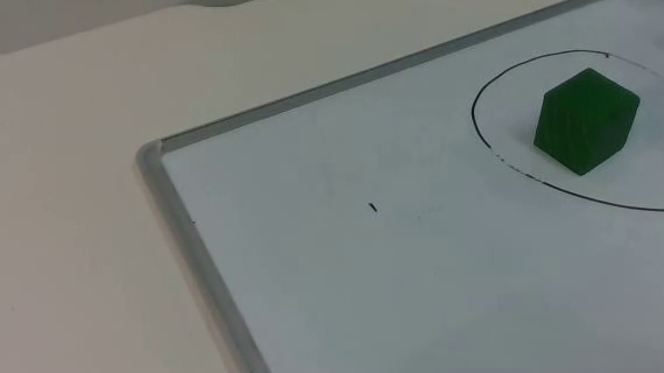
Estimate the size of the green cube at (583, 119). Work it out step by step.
True size ~ 6.8 cm
Edge pixels: (559, 161), (608, 79)
Size in the image = sqrt((608 - 559)**2 + (161 - 79)**2) = 96 px
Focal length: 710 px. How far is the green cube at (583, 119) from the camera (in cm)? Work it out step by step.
Distance from the camera = focal length * true size / size in the image = 710 * 6.8 / 96 = 50.3 cm
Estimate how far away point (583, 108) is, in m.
0.52
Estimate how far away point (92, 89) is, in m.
0.63
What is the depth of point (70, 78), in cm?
63.7
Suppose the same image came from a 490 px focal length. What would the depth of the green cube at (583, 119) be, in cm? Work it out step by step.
Distance from the camera = focal length * true size / size in the image = 490 * 6.8 / 96 = 34.7 cm
